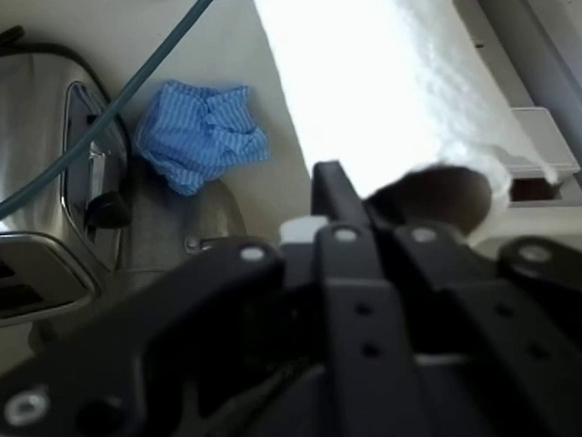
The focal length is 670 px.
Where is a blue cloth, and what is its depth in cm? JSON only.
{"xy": [200, 136], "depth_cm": 62.3}
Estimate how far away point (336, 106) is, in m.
0.166
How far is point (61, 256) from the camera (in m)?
0.500
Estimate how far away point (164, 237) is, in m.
0.635
